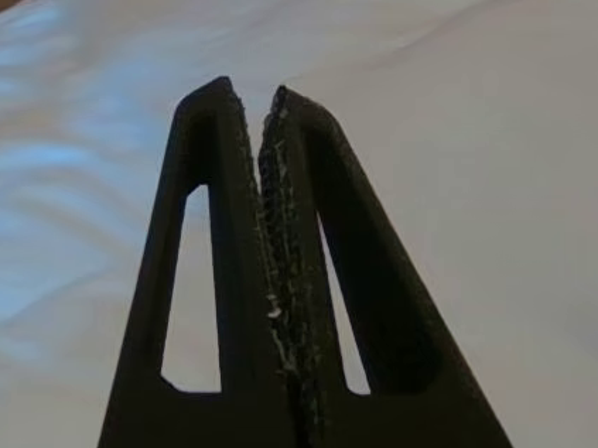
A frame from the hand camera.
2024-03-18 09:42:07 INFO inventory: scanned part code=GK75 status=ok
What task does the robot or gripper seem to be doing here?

No clear task can be made out, as the photo only shows the gripper over a pale, softly creased surface.

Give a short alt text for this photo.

Black gripper fingers above pale, wrinkled fabric

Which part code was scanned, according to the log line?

The scanned part code was GK75.

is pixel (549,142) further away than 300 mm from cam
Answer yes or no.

yes

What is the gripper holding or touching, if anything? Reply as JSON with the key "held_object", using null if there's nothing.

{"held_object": null}

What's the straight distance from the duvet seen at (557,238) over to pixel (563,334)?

71 mm

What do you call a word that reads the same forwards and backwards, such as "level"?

A word that reads the same in both directions is called a palindrome.

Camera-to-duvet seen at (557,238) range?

581 mm

